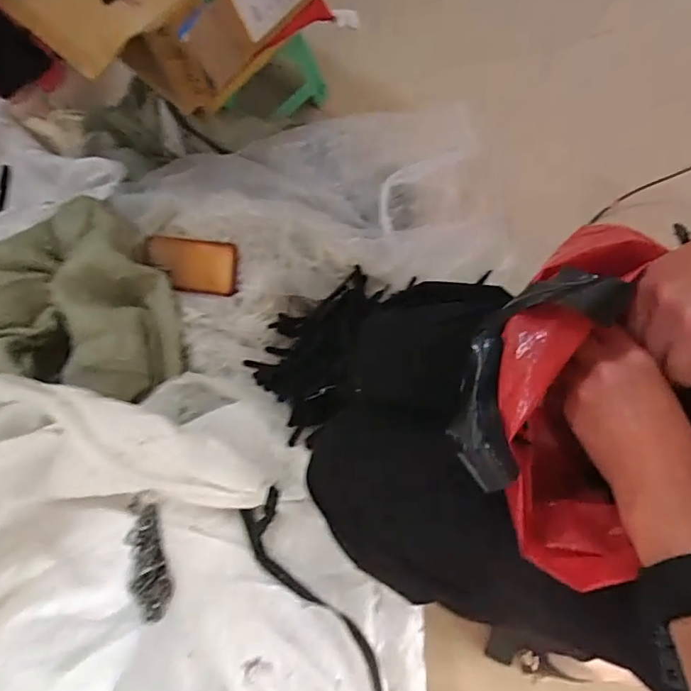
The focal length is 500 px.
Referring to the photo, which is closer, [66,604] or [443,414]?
[443,414]

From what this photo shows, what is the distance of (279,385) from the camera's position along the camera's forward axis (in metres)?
0.71

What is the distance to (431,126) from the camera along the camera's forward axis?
2.584 ft

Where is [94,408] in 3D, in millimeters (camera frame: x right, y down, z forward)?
(-274, 64, 567)

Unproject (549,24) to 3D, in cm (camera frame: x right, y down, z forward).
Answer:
(51.0, -80.4, 112.2)

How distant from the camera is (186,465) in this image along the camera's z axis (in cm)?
58.3

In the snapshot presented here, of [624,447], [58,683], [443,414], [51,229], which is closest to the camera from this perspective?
[624,447]

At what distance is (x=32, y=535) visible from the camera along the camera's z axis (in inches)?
24.12

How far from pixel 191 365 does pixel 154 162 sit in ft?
1.38

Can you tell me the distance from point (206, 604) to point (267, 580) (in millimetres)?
75

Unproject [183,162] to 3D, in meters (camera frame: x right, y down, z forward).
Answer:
(-0.264, -0.302, 0.779)

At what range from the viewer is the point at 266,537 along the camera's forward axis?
587 mm

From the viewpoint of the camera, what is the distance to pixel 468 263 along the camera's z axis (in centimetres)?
72.0

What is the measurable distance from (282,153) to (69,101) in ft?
1.84

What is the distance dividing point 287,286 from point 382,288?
0.14m

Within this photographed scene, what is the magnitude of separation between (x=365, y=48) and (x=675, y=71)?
973 millimetres

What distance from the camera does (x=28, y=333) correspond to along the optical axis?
2.156ft

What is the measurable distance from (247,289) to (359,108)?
74.8cm

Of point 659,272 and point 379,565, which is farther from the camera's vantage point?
point 379,565

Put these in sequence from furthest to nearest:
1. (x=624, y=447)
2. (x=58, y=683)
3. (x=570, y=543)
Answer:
(x=58, y=683)
(x=570, y=543)
(x=624, y=447)

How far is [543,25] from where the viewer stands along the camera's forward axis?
112.8cm

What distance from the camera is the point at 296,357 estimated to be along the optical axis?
71.1 centimetres

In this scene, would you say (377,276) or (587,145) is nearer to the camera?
(377,276)
